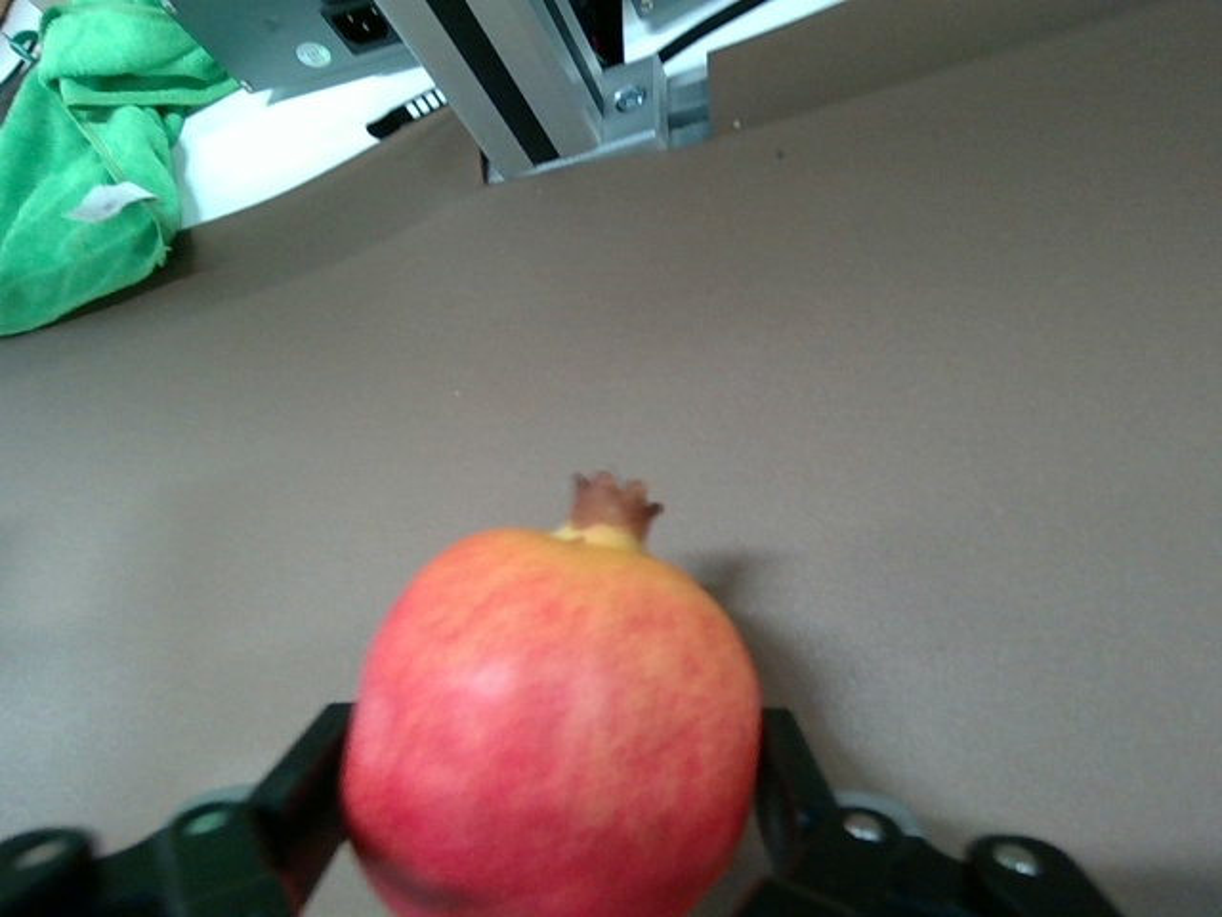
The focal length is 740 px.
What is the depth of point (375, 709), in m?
0.121
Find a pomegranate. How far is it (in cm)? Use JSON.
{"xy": [554, 746], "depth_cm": 10.9}
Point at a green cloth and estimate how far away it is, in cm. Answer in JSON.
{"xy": [111, 86], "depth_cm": 41.4}
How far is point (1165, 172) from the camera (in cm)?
18.4
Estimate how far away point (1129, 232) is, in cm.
18.1
